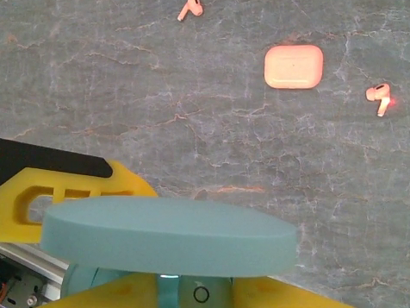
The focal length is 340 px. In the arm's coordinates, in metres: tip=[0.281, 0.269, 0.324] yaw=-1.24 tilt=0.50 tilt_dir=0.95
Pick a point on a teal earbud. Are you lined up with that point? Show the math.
Teal earbud: at (205, 306)
Spot straight below the gripper: (192, 285)
Gap right in the picture: about 0.004 m
Gap up in the picture: about -0.004 m
Picture right, in the arm's axes = (cos(yaw), sin(yaw)) = (cos(-1.24), sin(-1.24)) = (0.325, -0.946)
Picture up, in the arm's axes = (-sin(yaw), cos(yaw)) = (0.946, 0.325)
Move = gap right * picture right + gap up * picture up = 0.004 * (0.325, -0.946) + (-0.004) * (0.946, 0.325) = (-0.002, -0.005) m
Goal = tip + move = (0.281, 0.269) + (-0.002, -0.005) = (0.279, 0.264) m
Length of the move = sqrt((-0.002)^2 + (-0.005)^2) = 0.005 m
Lined up (within 0.02 m)? 0.005 < 0.02, so yes
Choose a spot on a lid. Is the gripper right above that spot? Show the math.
Lid: at (168, 236)
Spot straight below the gripper: (192, 285)
Gap right in the picture: about 0.004 m
Gap up in the picture: about 0.022 m
Picture right, in the arm's axes = (cos(yaw), sin(yaw)) = (cos(-1.24), sin(-1.24)) = (0.325, -0.946)
Picture up, in the arm's axes = (-sin(yaw), cos(yaw)) = (0.946, 0.325)
Move = gap right * picture right + gap up * picture up = 0.004 * (0.325, -0.946) + 0.022 * (0.946, 0.325) = (0.022, 0.003) m
Goal = tip + move = (0.281, 0.269) + (0.022, 0.003) = (0.303, 0.272) m
Length of the move = sqrt(0.022^2 + 0.003^2) = 0.022 m
Lined up (within 0.02 m)? 0.022 >= 0.02, so no
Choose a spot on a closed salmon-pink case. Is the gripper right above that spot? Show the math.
Closed salmon-pink case: at (293, 67)
Spot straight below the gripper: (192, 285)
Gap right in the picture: about 0.023 m
Gap up in the picture: about 0.117 m
Picture right, in the arm's axes = (cos(yaw), sin(yaw)) = (cos(-1.24), sin(-1.24)) = (0.325, -0.946)
Picture up, in the arm's axes = (-sin(yaw), cos(yaw)) = (0.946, 0.325)
Move = gap right * picture right + gap up * picture up = 0.023 * (0.325, -0.946) + 0.117 * (0.946, 0.325) = (0.118, 0.016) m
Goal = tip + move = (0.281, 0.269) + (0.118, 0.016) = (0.399, 0.285) m
Length of the move = sqrt(0.118^2 + 0.016^2) = 0.119 m
Lined up (within 0.02 m)? 0.119 >= 0.02, so no
